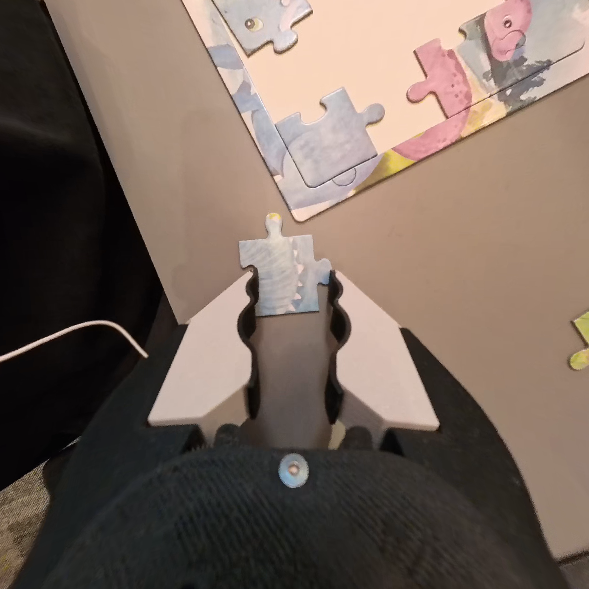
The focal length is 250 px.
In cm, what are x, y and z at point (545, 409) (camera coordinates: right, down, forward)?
(15.4, 7.1, 15.5)

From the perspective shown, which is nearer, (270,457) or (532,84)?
(270,457)

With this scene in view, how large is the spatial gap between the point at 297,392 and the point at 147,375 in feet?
0.334

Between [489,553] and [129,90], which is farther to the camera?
[129,90]

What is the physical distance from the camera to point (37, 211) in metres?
0.126

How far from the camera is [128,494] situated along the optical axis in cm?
4.7

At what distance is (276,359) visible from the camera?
157mm

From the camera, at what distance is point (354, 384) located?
0.071 m

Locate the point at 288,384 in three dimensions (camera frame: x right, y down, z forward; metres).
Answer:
(-0.004, 0.056, 0.157)

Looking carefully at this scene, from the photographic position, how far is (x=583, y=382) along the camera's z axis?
0.155m

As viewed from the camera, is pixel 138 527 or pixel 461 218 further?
pixel 461 218

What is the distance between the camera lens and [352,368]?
0.076m

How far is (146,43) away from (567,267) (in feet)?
0.956

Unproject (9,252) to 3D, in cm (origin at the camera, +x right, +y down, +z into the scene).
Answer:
(-13.5, -2.0, 12.0)

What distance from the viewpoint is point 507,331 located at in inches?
6.12

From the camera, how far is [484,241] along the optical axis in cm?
15.5

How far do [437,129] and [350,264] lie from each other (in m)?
0.098

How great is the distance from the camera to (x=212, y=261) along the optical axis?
157mm

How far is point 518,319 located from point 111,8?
31.2 centimetres

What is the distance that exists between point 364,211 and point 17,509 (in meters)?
1.411

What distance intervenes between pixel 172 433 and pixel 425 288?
5.91 inches
